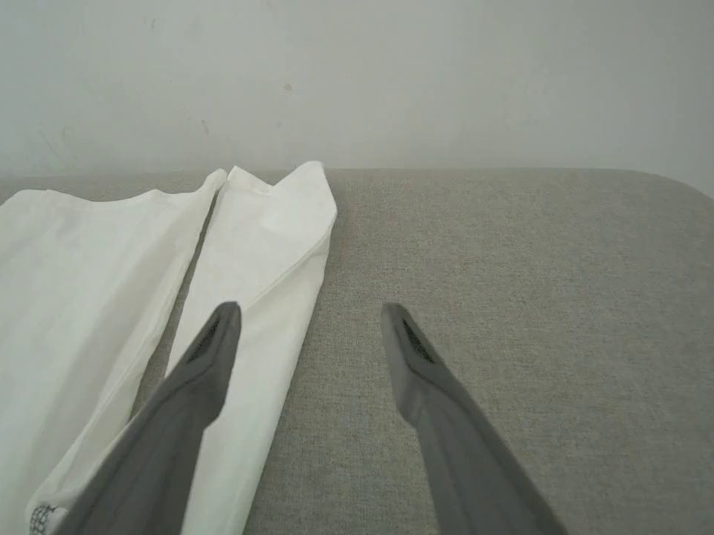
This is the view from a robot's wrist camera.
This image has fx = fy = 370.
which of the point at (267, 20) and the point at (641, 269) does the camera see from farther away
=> point at (267, 20)
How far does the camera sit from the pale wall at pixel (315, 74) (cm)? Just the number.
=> 44.1
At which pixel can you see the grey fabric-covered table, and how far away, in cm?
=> (546, 297), 24.4 centimetres
